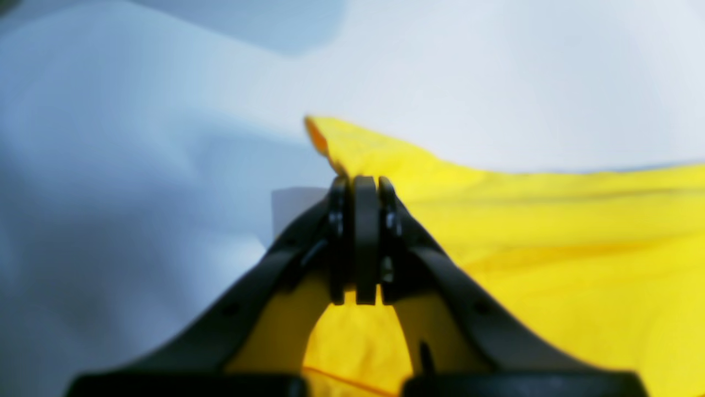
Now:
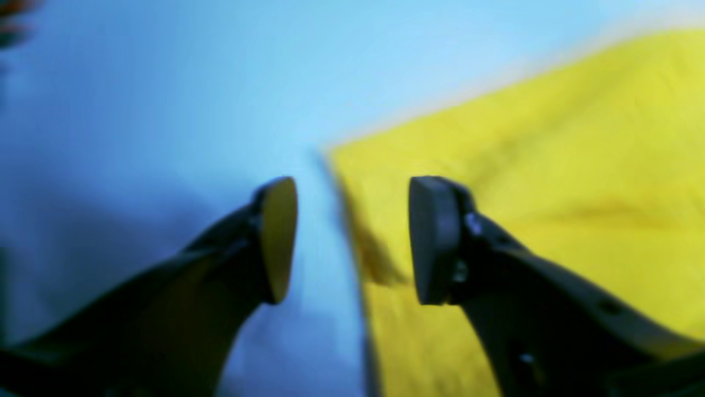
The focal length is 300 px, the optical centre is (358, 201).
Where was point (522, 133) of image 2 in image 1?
hidden
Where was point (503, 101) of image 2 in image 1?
hidden
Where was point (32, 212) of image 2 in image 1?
out of view
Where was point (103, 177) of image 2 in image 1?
out of view
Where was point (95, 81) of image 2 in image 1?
out of view
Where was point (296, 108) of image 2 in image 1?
[244, 255]
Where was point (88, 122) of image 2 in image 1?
out of view
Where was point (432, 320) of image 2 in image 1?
out of view
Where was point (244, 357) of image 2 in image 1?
out of view
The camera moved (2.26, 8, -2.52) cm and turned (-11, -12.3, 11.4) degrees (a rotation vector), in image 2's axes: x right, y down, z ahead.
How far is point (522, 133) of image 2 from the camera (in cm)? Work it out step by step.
Same point in image 1: hidden, so can't triangulate
Estimated depth ≈ 20.8 cm
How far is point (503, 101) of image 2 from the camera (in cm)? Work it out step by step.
Same point in image 1: hidden, so can't triangulate
Estimated depth ≈ 20.9 cm
